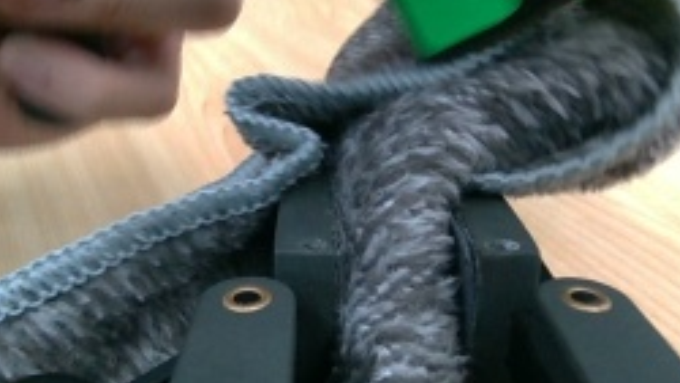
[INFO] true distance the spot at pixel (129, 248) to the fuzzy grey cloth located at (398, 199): 4.1 cm
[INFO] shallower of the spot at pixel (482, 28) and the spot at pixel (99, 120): the spot at pixel (482, 28)
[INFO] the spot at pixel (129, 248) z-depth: 9.0 cm
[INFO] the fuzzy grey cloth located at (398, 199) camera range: 8.7 cm
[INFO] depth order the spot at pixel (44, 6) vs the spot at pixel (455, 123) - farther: the spot at pixel (44, 6)
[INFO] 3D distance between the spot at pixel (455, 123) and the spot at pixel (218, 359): 5.1 cm
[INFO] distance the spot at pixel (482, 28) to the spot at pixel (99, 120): 10.9 cm
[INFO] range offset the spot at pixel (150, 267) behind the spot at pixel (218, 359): 2.9 cm
